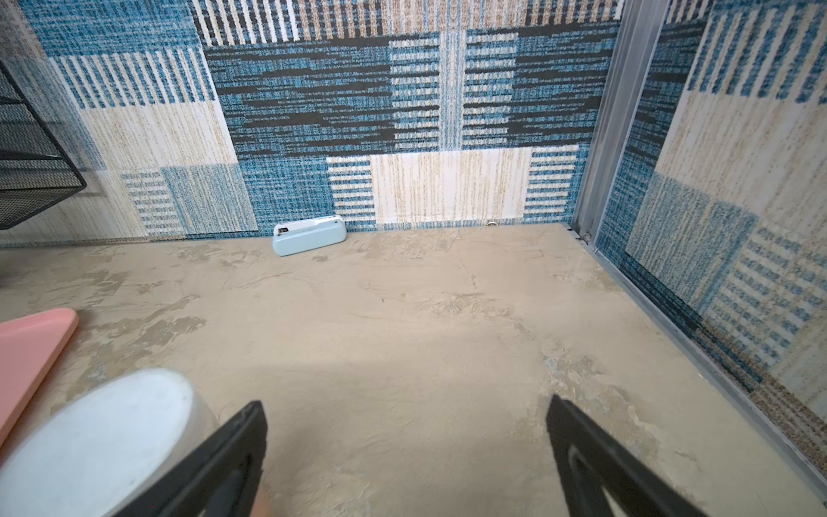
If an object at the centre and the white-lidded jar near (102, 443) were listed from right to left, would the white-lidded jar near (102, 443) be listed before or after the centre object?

after

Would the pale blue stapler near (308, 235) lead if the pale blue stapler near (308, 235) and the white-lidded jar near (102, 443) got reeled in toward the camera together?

no

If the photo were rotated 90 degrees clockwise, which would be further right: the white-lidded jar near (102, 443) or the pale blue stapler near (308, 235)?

the pale blue stapler

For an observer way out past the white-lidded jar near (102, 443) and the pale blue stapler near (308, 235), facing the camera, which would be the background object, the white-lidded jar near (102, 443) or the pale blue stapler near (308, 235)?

the white-lidded jar

